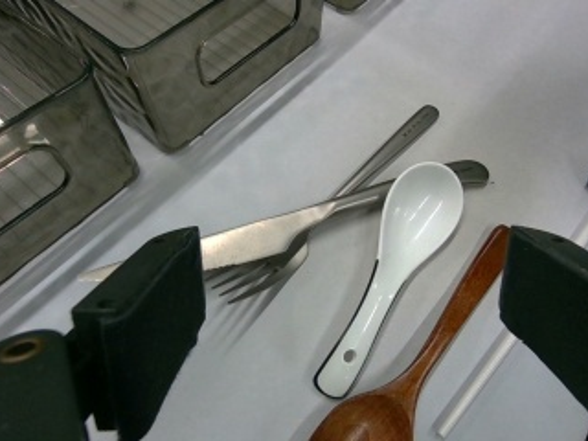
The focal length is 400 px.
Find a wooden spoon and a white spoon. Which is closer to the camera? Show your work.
Wooden spoon: pixel (372, 418), depth ≈ 17.3 cm
White spoon: pixel (423, 206), depth ≈ 22.2 cm
Comparison: 17.3 < 22.2
Answer: wooden spoon
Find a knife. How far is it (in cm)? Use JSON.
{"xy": [254, 241], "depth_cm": 20.4}
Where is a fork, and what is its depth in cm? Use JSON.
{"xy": [263, 272], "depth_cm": 20.9}
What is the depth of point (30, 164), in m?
0.23
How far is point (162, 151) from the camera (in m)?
0.24
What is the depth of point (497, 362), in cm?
19.9
